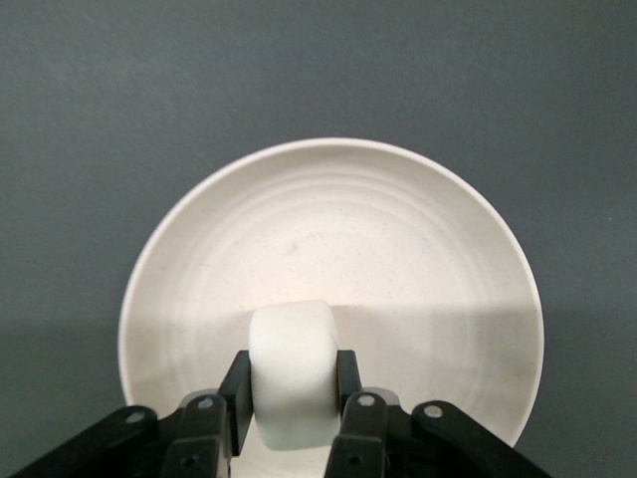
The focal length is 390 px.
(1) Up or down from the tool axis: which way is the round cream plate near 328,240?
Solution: You'd move up.
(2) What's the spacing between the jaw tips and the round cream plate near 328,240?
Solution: My estimate: 2.9 inches.
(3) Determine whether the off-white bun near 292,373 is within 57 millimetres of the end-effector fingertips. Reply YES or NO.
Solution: YES
